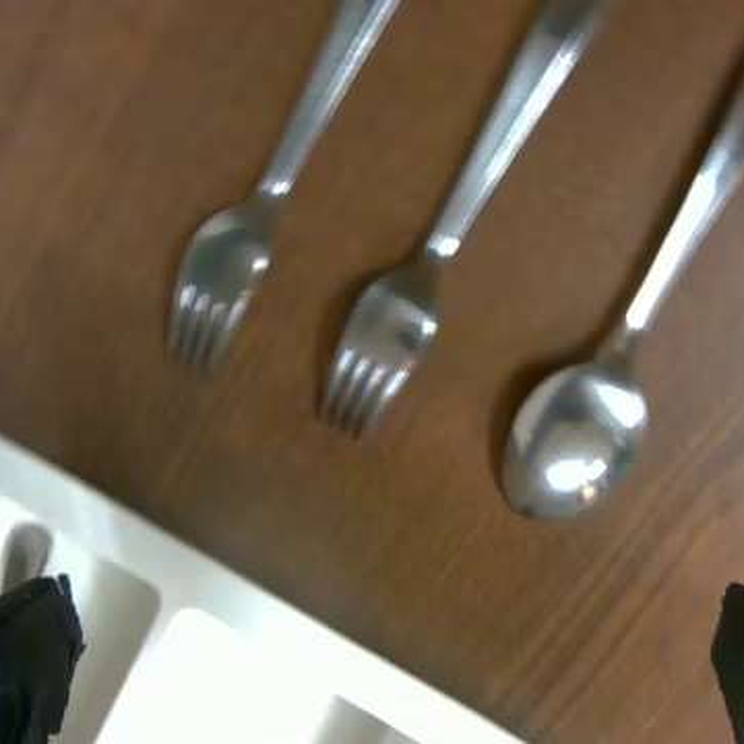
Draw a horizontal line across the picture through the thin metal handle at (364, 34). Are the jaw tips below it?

Yes

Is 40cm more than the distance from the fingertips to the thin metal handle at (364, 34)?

Yes

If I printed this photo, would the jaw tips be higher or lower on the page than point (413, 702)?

Higher

